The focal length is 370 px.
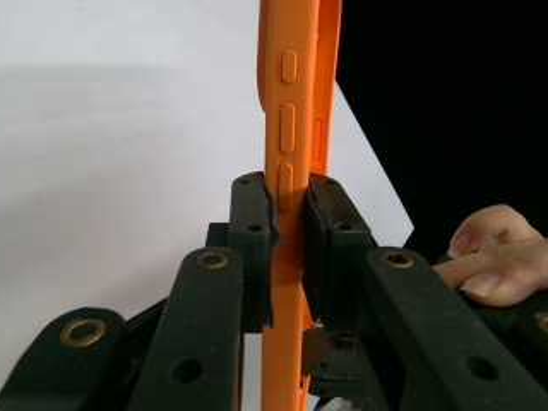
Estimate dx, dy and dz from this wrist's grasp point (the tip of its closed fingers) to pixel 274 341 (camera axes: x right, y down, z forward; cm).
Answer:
(-0.5, 4.0, 0.2)

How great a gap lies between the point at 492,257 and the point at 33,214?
0.20 metres

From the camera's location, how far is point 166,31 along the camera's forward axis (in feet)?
0.95

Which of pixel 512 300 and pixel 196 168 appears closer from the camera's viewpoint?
pixel 512 300

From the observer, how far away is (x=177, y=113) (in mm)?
266

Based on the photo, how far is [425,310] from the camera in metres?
0.06

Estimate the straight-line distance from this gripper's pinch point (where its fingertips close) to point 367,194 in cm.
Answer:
38.9

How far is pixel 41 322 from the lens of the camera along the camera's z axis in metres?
0.15

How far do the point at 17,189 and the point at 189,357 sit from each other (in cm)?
15.9

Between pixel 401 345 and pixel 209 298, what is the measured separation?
32 millimetres

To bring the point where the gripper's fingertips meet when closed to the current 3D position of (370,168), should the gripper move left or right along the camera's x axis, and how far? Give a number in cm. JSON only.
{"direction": "right", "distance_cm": 13.0}

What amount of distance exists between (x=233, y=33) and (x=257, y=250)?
0.34m

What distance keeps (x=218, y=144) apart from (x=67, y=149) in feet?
0.39

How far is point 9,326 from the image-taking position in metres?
0.15

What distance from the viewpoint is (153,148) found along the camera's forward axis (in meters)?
0.24

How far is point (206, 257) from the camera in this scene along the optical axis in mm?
76

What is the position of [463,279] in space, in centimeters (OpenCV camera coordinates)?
(7.4, 2.9, 14.8)

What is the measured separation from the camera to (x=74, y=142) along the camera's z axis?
0.20 m

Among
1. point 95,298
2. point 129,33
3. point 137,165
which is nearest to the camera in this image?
point 95,298

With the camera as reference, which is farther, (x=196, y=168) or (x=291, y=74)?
(x=196, y=168)

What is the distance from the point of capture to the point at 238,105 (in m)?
0.33

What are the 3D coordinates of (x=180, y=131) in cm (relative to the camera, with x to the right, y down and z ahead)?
(-6.7, -5.3, 26.3)

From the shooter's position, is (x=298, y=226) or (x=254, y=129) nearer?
(x=298, y=226)

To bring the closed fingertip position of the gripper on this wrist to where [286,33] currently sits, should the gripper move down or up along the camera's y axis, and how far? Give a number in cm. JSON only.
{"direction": "up", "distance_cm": 4.1}

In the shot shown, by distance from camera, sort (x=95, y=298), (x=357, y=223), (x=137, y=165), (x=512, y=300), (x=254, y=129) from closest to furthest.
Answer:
(x=357, y=223)
(x=512, y=300)
(x=95, y=298)
(x=137, y=165)
(x=254, y=129)

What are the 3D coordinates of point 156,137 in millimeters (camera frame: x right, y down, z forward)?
(-78, -45, 243)

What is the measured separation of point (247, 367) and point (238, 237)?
0.18 metres
